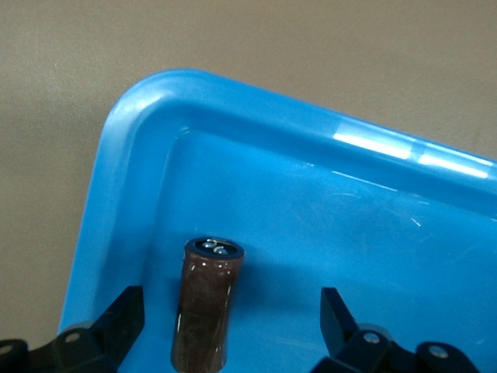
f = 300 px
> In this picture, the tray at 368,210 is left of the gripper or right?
right
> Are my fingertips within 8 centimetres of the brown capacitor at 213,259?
yes
